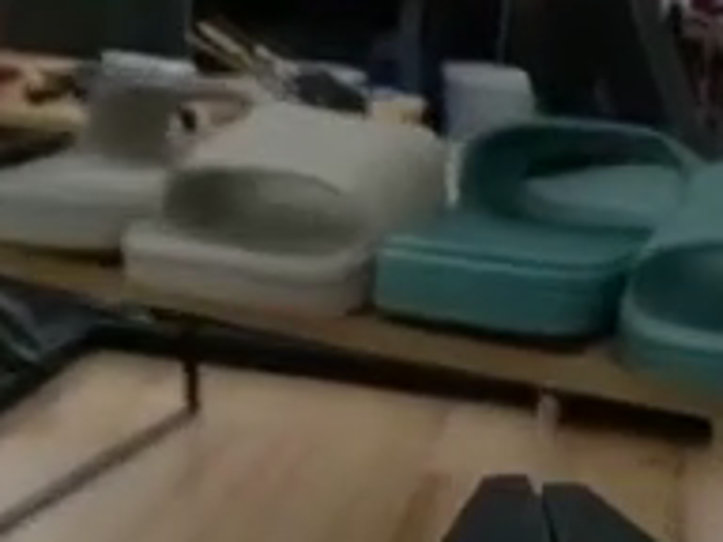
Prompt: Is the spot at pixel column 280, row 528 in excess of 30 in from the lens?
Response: No

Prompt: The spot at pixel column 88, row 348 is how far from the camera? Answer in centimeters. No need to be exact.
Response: 81

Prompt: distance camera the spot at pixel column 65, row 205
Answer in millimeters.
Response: 490

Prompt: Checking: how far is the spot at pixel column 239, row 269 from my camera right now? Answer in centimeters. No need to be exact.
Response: 45

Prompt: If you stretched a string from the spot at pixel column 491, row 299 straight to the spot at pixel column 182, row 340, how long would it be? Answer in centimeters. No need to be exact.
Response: 44

